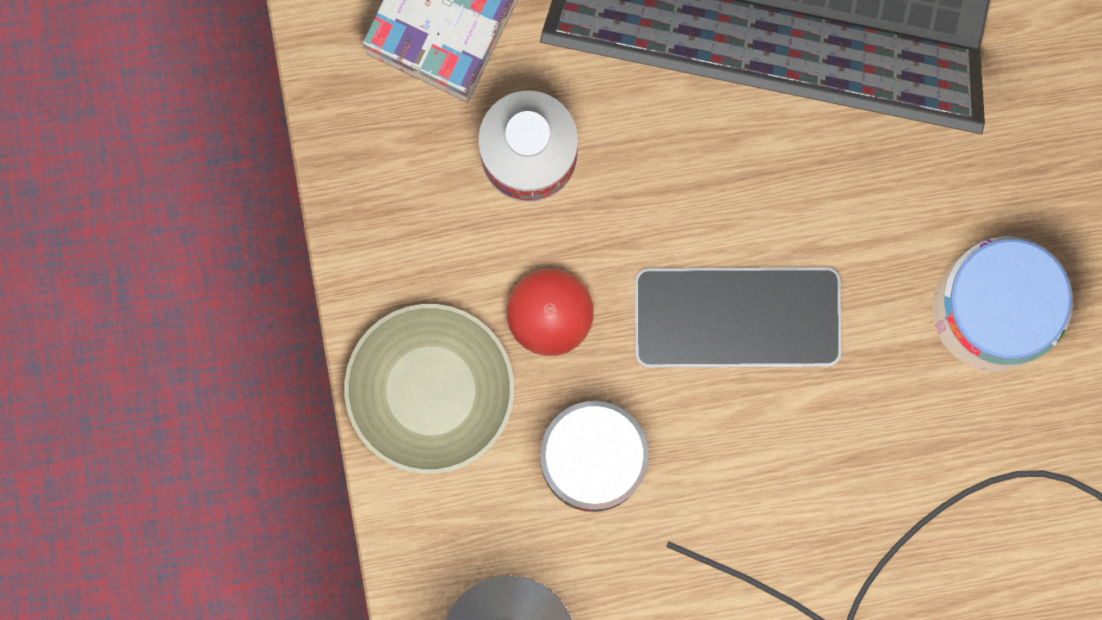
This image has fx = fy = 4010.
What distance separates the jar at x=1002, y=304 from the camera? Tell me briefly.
Around 2.73m.
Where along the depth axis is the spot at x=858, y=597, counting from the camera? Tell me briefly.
2.83m from the camera.
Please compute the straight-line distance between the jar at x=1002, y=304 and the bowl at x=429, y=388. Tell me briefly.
Roughly 0.41m in a straight line.
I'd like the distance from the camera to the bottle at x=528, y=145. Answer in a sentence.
It's about 2.72m away.
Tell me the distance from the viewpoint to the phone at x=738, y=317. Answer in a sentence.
It's 2.84m away.
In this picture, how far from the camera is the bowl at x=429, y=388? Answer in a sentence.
Its depth is about 2.84m.
